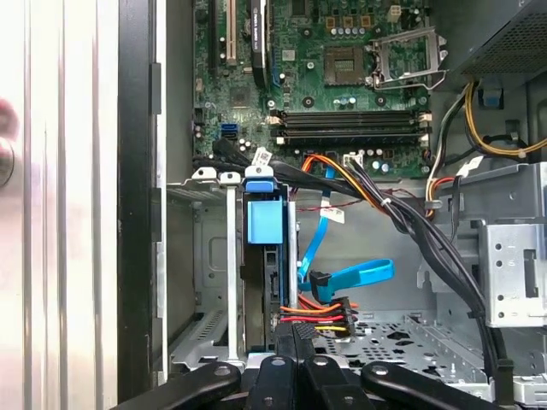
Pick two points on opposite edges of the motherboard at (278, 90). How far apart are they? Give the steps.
Actual size ≈ 24.0 cm
Edge pixels: (195, 90), (426, 90)
Size in pixels = 426 − 195 = 231 px
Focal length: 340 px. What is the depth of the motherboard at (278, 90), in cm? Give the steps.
Distance = focal length × actual size ÷ size in pixels = 340 × 24.0 ÷ 231 = 35.3 cm
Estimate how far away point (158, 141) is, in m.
0.201
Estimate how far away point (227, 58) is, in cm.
34.2
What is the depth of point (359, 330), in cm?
32.7
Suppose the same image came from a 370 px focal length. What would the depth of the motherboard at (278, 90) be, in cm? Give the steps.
Distance = focal length × actual size ÷ size in pixels = 370 × 24.0 ÷ 231 = 38.4 cm
